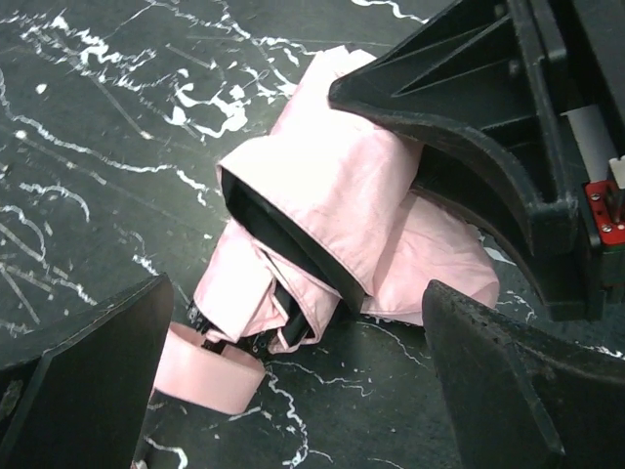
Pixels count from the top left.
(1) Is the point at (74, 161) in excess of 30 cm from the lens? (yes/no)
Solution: no
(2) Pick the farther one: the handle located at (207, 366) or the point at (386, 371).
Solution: the point at (386, 371)
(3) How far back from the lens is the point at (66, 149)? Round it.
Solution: around 22 cm
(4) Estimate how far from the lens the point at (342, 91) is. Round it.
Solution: around 18 cm
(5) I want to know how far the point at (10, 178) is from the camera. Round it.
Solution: around 22 cm
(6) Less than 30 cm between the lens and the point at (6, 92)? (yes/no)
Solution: yes
